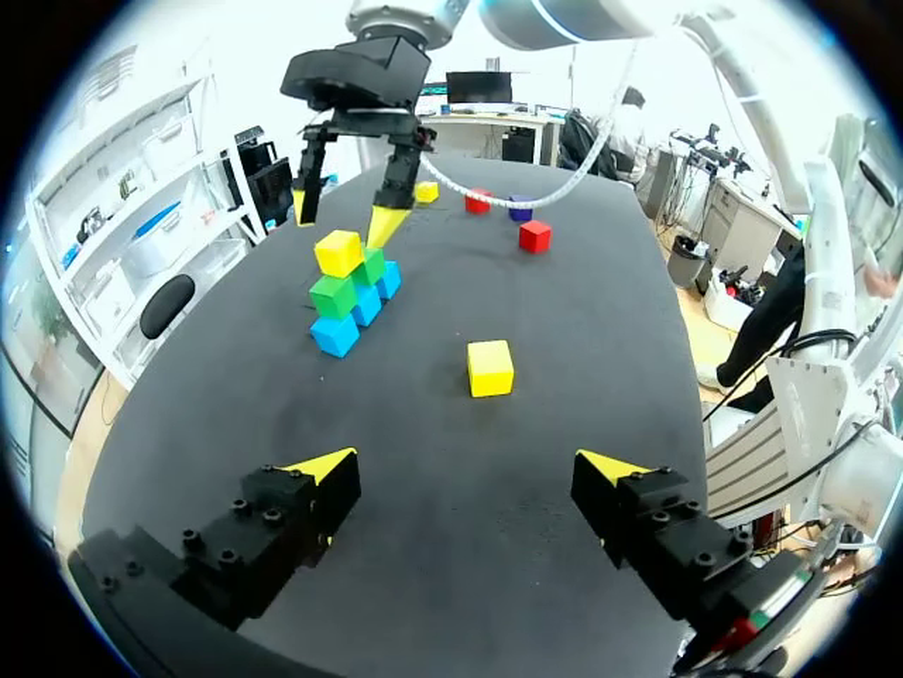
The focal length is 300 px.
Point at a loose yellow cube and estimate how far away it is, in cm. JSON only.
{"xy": [490, 367], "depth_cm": 21.0}
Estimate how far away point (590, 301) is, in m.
0.302
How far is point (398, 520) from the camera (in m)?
0.166
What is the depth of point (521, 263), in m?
0.348
